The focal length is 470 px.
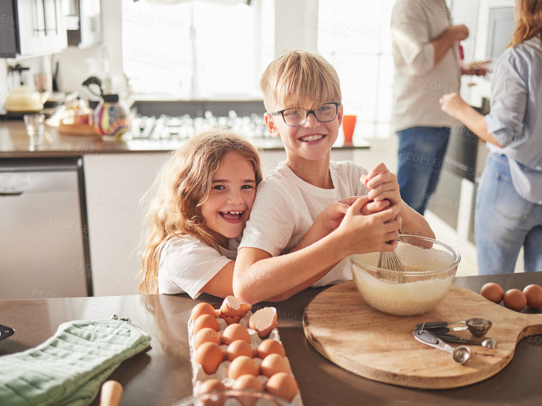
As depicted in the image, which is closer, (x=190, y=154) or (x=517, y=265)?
(x=190, y=154)

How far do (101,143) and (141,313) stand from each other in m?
1.58

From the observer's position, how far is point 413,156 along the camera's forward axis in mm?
2272

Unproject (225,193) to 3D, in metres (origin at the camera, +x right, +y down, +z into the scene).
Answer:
(-0.11, -0.02, 1.12)

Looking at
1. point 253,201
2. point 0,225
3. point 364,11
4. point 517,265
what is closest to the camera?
point 253,201

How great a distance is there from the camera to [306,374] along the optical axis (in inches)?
28.5

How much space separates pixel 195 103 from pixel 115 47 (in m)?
0.95

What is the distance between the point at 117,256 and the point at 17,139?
2.51 ft

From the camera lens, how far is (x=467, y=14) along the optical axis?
3.25 metres

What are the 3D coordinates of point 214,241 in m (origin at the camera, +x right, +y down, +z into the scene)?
(-0.14, 0.09, 1.15)

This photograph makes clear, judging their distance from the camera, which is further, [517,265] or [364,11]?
[364,11]

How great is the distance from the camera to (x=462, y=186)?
3083 mm

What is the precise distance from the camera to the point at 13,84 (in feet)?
10.3

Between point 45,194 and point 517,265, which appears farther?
point 517,265

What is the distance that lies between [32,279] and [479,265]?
1928 millimetres

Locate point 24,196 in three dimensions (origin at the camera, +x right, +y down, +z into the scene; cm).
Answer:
(-108, -3, 207)

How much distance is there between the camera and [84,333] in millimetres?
768

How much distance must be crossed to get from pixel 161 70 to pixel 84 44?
122 cm

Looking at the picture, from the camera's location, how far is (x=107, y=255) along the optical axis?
2.26m

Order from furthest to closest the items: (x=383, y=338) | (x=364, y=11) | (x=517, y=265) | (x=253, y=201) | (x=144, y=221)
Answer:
(x=364, y=11), (x=517, y=265), (x=144, y=221), (x=253, y=201), (x=383, y=338)

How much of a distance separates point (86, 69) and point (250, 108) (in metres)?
1.44

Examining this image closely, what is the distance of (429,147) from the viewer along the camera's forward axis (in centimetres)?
229

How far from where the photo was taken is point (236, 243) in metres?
1.19
